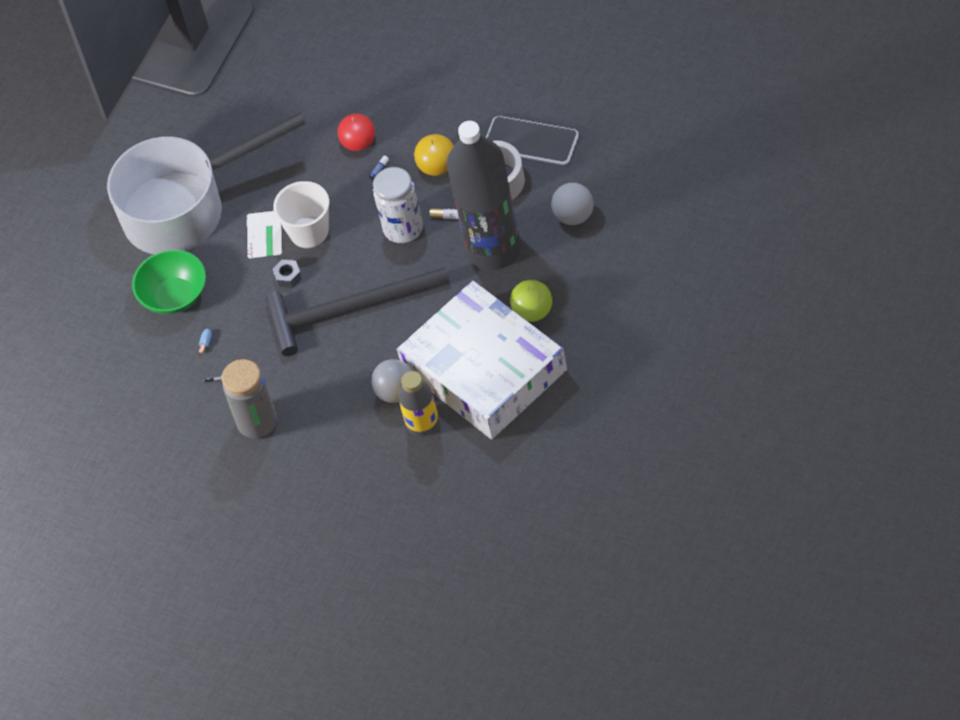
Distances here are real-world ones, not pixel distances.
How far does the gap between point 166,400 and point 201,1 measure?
0.80 metres

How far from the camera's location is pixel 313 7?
5.18 m

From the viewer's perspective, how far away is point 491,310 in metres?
4.72

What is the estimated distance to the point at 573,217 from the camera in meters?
4.82

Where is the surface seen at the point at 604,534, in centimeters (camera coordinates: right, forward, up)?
(18.6, 454.7, -26.0)

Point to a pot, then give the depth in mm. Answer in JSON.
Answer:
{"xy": [176, 188], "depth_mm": 4998}

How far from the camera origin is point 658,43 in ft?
16.55

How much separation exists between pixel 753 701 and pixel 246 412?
2.943ft

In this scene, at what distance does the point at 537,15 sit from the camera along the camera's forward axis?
16.759 ft

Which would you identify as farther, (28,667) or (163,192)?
(163,192)

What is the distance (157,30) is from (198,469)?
803mm

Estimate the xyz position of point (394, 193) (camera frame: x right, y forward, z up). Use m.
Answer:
(-0.134, 4.783, 0.261)

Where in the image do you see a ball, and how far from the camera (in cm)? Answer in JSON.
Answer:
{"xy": [572, 203], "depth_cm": 481.2}

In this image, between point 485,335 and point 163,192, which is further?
point 163,192

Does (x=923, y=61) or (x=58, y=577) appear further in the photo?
(x=923, y=61)

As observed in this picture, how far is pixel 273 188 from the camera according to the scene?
4.98 m

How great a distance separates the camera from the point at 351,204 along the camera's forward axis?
4941 millimetres

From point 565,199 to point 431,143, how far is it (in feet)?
0.83

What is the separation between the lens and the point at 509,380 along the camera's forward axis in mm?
4646
